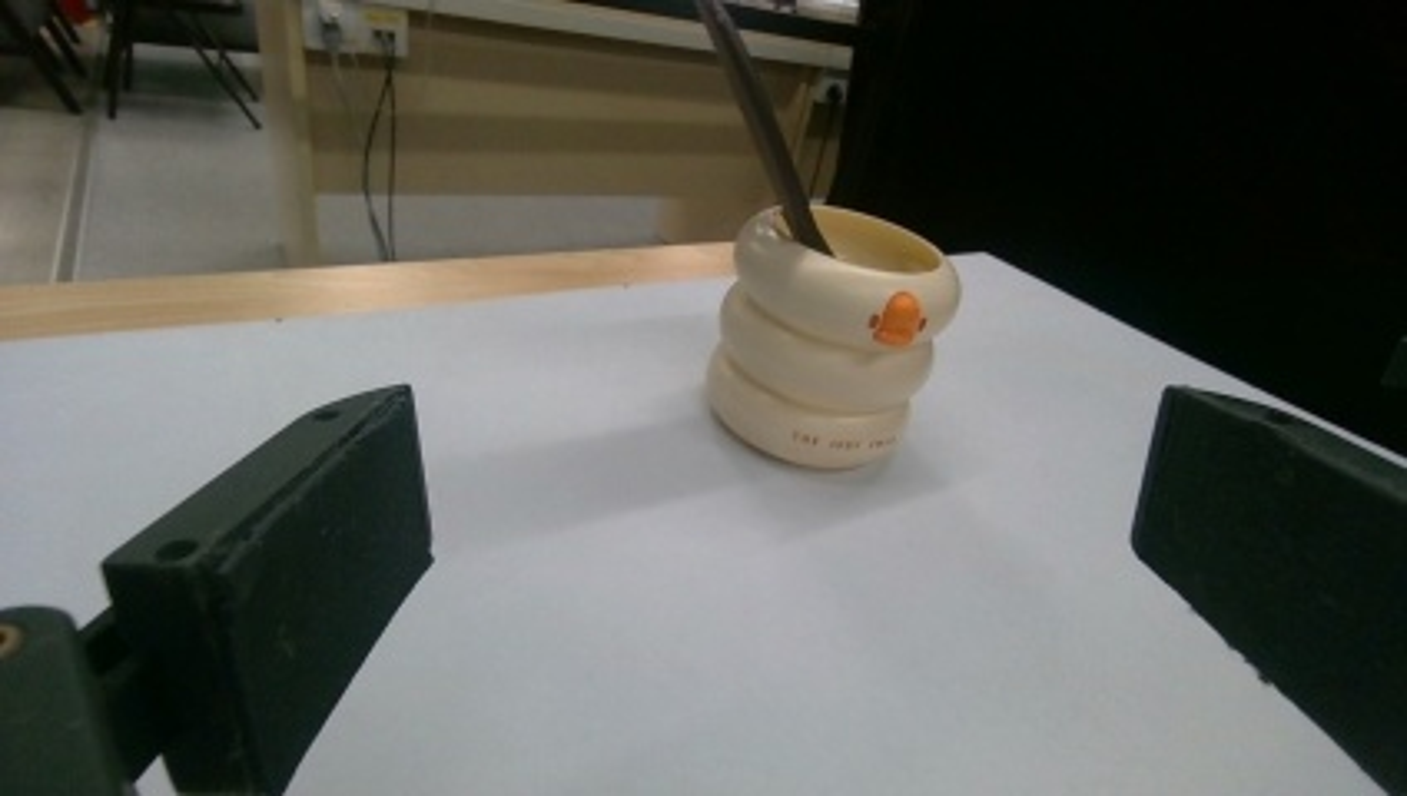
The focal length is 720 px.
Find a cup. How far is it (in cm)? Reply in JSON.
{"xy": [834, 323], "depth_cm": 29.2}
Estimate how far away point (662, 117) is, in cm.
169.7
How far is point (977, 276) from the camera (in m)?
0.622
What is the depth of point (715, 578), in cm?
26.7
